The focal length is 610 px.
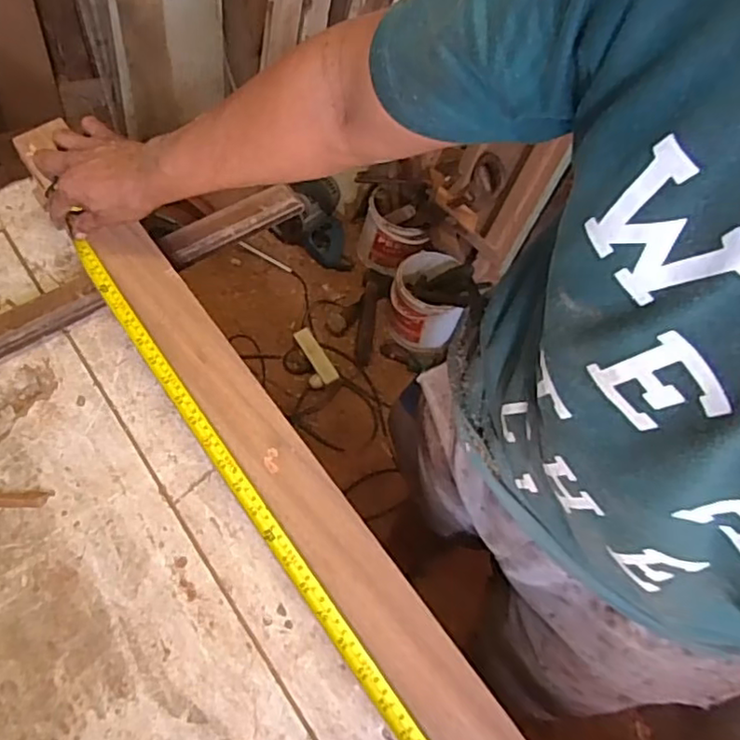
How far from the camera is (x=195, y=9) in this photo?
5.236 feet

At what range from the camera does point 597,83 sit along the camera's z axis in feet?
0.77

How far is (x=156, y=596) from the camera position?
1.878 ft

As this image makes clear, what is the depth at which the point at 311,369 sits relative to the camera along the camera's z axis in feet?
5.00

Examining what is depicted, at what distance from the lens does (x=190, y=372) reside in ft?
1.94

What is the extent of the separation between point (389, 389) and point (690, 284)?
1.32 metres

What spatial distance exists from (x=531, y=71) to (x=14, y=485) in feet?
1.92

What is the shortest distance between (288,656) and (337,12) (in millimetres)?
1683

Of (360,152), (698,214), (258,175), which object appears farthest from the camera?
(258,175)

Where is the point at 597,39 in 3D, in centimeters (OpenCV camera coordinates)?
(8.0, -12.0, 22.5)

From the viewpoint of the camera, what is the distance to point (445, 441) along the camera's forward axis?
26.66 inches

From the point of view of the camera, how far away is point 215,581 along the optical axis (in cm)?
58.8

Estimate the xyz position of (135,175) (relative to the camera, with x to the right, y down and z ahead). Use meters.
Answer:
(-0.223, -0.184, 0.537)

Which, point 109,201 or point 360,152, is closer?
point 360,152

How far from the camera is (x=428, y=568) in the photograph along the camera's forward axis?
4.493ft

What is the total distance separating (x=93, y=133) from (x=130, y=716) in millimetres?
541

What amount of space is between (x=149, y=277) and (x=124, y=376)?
4.49 inches

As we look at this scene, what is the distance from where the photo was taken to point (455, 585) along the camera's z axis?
1375 millimetres

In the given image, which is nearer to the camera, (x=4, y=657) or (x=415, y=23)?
(x=415, y=23)

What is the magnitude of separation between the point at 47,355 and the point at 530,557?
0.54 meters

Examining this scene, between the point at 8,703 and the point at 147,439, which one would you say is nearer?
the point at 8,703

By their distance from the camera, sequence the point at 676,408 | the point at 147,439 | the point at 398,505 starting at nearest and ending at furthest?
the point at 676,408, the point at 147,439, the point at 398,505

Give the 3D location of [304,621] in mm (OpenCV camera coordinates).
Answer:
(-66, 226, 589)
